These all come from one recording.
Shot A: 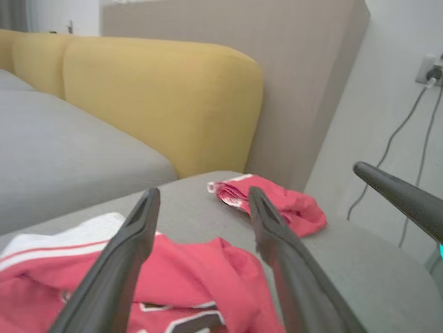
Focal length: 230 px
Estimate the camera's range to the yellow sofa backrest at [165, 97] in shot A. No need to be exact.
In camera coordinates, the yellow sofa backrest at [165, 97] in shot A has a depth of 72 centimetres.
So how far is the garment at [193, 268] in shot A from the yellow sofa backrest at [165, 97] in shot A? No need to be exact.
The segment joining the garment at [193, 268] in shot A and the yellow sofa backrest at [165, 97] in shot A has a length of 63 centimetres.
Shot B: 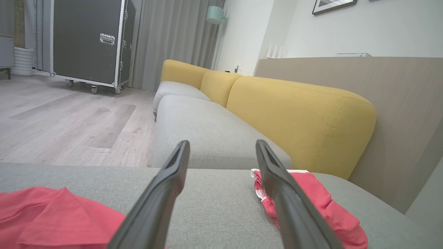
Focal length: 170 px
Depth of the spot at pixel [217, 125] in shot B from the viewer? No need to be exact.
The spot at pixel [217, 125] in shot B appears at a camera distance of 80 centimetres.
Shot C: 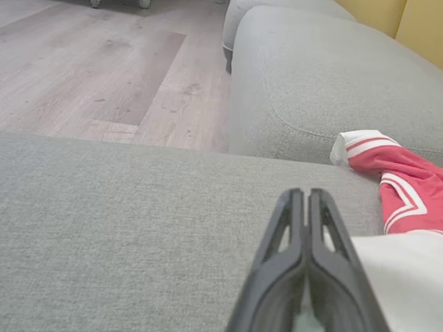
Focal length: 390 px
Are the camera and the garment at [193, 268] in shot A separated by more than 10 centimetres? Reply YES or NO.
YES
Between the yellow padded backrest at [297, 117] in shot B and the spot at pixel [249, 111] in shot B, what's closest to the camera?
The yellow padded backrest at [297, 117] in shot B and the spot at pixel [249, 111] in shot B differ in depth, and the closer of them is the yellow padded backrest at [297, 117] in shot B.
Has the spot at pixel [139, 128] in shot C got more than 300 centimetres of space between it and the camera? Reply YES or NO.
NO
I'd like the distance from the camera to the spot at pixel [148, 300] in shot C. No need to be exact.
Along the camera's viewing axis, the spot at pixel [148, 300] in shot C is 21 centimetres out.
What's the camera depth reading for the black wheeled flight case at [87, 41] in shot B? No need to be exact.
The picture puts the black wheeled flight case at [87, 41] in shot B at a depth of 186 centimetres.
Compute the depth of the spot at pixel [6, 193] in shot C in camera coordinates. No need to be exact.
The picture puts the spot at pixel [6, 193] in shot C at a depth of 28 centimetres.
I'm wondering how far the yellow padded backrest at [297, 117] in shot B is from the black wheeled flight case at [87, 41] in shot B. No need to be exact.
The Euclidean distance from the black wheeled flight case at [87, 41] in shot B to the yellow padded backrest at [297, 117] in shot B measures 238 centimetres.
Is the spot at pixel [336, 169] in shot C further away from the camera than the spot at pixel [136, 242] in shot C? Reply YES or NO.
YES
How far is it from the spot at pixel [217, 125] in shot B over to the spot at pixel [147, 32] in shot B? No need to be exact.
The segment joining the spot at pixel [217, 125] in shot B and the spot at pixel [147, 32] in shot B has a length of 300 centimetres.
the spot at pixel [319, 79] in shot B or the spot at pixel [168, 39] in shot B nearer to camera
Measured from the camera, the closer of the spot at pixel [319, 79] in shot B and the spot at pixel [168, 39] in shot B is the spot at pixel [319, 79] in shot B.
